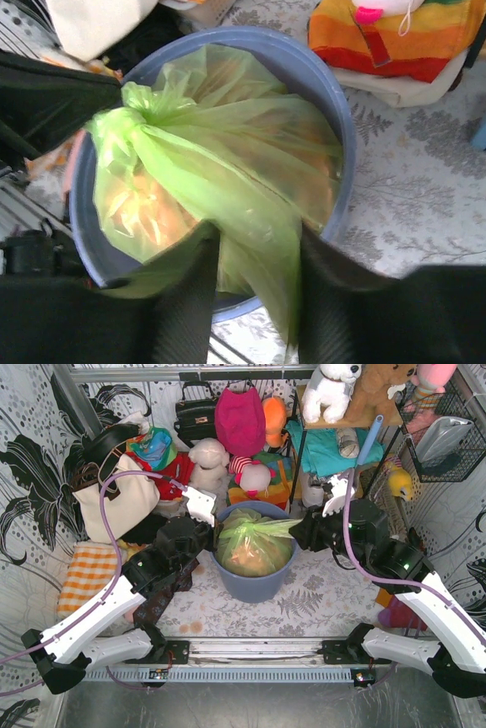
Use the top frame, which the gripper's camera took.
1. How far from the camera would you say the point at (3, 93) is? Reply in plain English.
Looks like 0.230 metres.
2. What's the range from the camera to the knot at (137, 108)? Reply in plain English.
The knot at (137, 108) sits about 0.217 metres away.
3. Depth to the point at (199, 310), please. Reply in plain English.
Estimated at 0.096 metres.
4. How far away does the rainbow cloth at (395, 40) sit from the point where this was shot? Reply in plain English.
Looks like 0.464 metres.
